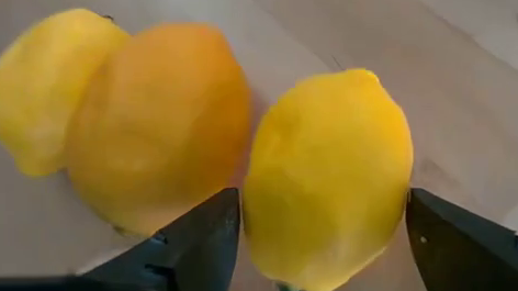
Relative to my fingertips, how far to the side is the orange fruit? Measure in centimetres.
5.0 to the left
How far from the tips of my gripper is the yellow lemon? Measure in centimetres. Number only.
1.9
